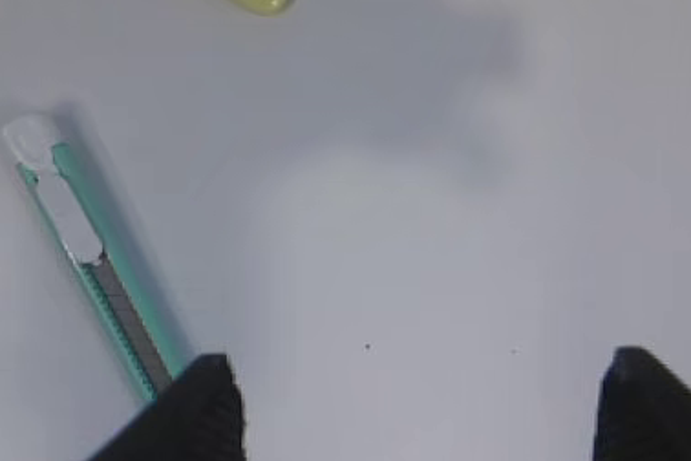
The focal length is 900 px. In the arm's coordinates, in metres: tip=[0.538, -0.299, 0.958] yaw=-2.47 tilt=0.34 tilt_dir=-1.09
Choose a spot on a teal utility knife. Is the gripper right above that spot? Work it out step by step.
Teal utility knife: pixel (77, 218)
Going straight down, the gripper lands at: (370, 219)
Gap right in the image ≈ -0.088 m
Gap up in the image ≈ 0.002 m
Image right, in the arm's axes = (cos(yaw), sin(yaw)) = (cos(-2.47), sin(-2.47)) = (-0.783, -0.622)
Image up, in the arm's axes = (-sin(yaw), cos(yaw)) = (0.622, -0.783)
Move = gap right × image right + gap up × image up = -0.088 × (-0.783, -0.622) + 0.002 × (0.622, -0.783) = (0.070, 0.053) m
New position = tip + move = (0.538, -0.299) + (0.070, 0.053) = (0.608, -0.246) m
Length of the move = √(0.070² + 0.053²) = 0.088 m
Lined up (within 0.02 m)? 0.088 ≥ 0.02, so no
